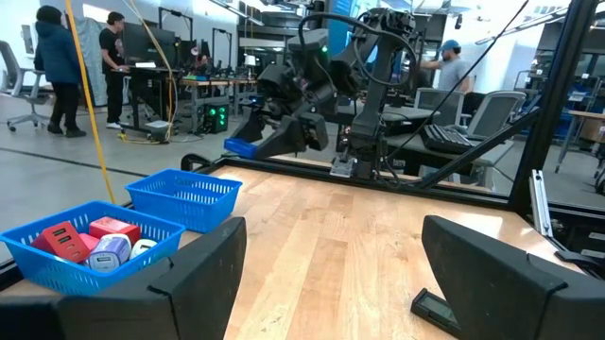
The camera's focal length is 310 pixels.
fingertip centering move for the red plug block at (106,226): Left: 25.1 cm, down: 13.0 cm.
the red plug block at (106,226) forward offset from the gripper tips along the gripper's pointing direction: 22.6 cm.
